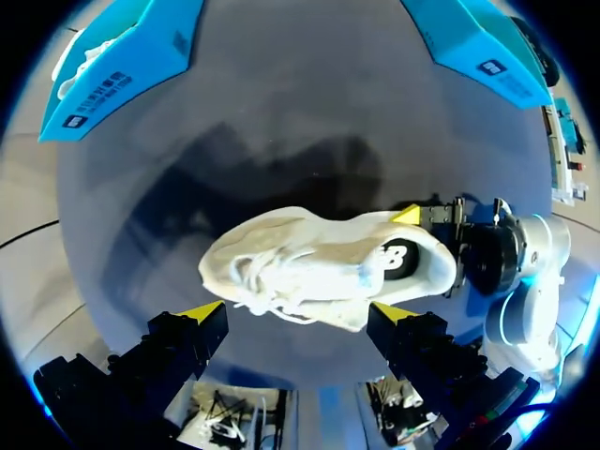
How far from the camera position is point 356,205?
248 millimetres

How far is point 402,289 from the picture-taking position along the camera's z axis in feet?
0.627

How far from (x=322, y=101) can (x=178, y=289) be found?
36.0cm

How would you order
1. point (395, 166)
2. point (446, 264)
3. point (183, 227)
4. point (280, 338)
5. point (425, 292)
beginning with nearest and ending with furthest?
1. point (446, 264)
2. point (425, 292)
3. point (395, 166)
4. point (183, 227)
5. point (280, 338)

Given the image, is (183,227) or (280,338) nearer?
(183,227)

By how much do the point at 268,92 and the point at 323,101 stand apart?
73mm

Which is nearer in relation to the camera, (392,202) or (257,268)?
(257,268)

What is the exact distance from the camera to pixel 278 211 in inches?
9.46

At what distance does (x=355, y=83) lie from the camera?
0.207 meters

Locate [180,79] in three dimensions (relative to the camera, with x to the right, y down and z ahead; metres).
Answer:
(-0.183, -0.233, 0.198)

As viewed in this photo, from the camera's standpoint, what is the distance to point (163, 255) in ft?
0.876

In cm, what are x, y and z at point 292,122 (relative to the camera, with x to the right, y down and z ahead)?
(-0.7, -13.4, 22.3)

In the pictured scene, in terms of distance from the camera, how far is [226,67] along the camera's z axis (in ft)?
0.651

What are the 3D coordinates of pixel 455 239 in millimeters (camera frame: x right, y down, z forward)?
(193, 12, 188)

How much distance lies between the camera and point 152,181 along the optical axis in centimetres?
23.8

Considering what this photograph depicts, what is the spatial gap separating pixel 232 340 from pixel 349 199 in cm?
30.8

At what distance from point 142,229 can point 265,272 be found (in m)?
0.248

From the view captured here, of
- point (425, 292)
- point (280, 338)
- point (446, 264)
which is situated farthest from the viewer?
point (280, 338)

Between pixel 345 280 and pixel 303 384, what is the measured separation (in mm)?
347

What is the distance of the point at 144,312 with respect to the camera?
0.987 feet

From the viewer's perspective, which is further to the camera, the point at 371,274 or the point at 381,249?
the point at 381,249

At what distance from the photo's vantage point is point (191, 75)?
0.198 m

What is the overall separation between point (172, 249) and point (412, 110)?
0.418 meters
